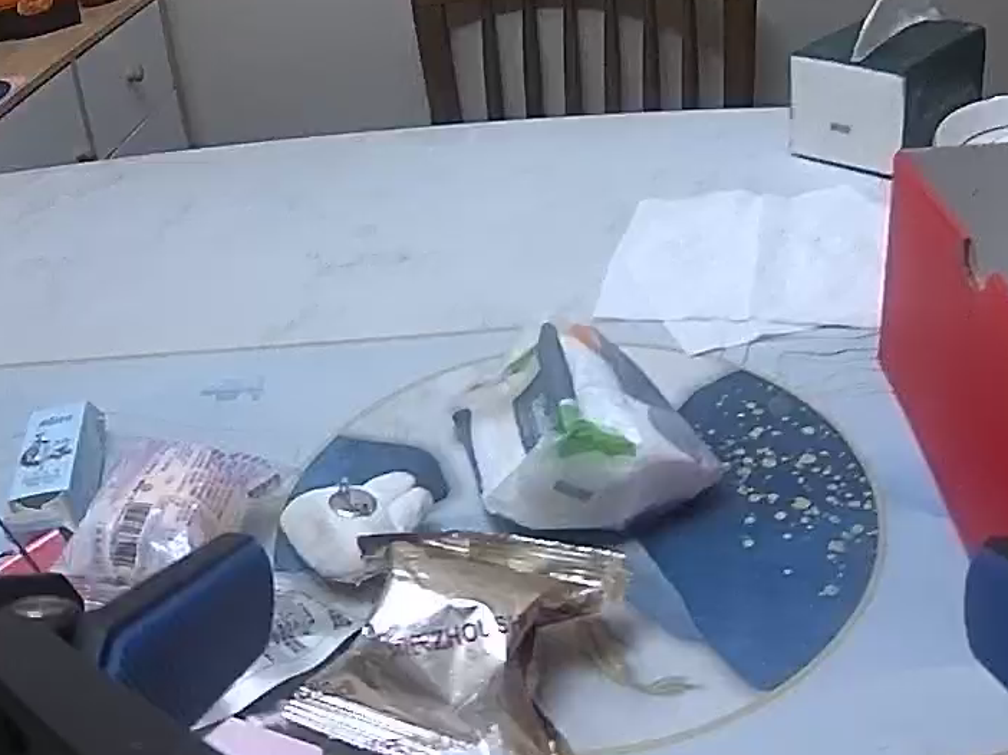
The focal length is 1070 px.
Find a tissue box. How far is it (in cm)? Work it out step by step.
Location: (866, 108)
Edge pixels: (888, 38), (888, 174)
Size in the image = 174 − 38 = 136 px
Actual size ≈ 9.2 cm
Depth = focal length × actual size ÷ size in the image = 1070 × 9.2 ÷ 136 = 72.4 cm
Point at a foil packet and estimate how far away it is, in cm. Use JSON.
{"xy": [435, 672], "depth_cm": 31.3}
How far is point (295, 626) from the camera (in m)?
0.369
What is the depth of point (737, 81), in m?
1.344
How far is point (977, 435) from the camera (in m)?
0.377
